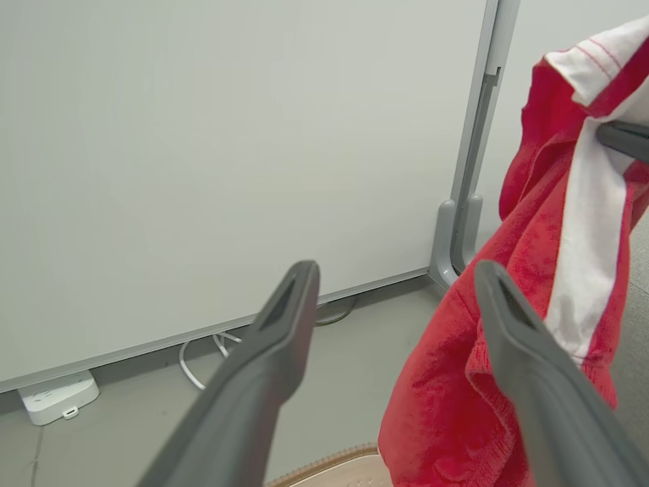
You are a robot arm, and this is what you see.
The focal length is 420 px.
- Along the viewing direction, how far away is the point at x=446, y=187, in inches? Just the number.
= 31.1
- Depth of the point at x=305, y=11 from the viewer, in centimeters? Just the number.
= 54.9
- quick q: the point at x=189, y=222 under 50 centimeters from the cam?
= no
